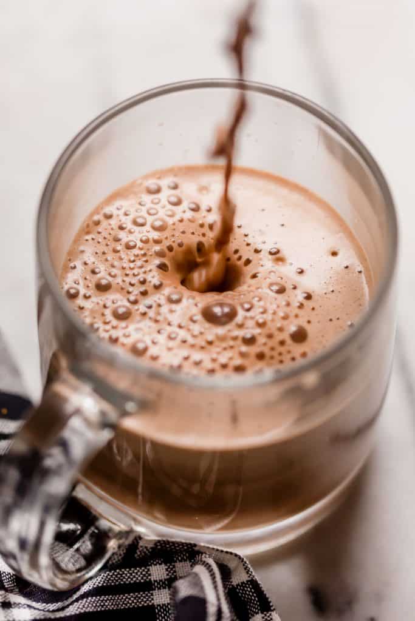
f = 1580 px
Prompt: How much distance lies between the glass rim at 205,379 and the mug base at 223,538, point to point (centimetres)? Answer in a sentence.
Response: The distance separating the glass rim at 205,379 and the mug base at 223,538 is roughly 7.0 cm.

Prompt: Of the glass rim and the mug base, which is a longer way from the camera? Answer in a sentence.
Response: Measured from the camera, the farther of the glass rim and the mug base is the mug base.

Prompt: From where the camera stands, is pixel 17,222 or pixel 218,330 closer? Answer in a sentence.
Response: Checking pixel 17,222 against pixel 218,330, the one with less depth is pixel 218,330.

Prompt: How far from the camera would you say pixel 40,33 is (centimetres)? Answer in a sentence.
Response: Looking through the camera, pixel 40,33 is about 53.9 cm away.

Prompt: how far pixel 5,193 from pixel 17,222
(in centimetres) Answer in a sentence.
Response: As the crow flies, pixel 5,193 to pixel 17,222 is 1.3 cm.

Prompt: how far pixel 40,33 from pixel 218,330
(in centimetres) Answer in a sentence.
Response: The actual distance between pixel 40,33 and pixel 218,330 is close to 18.3 cm.

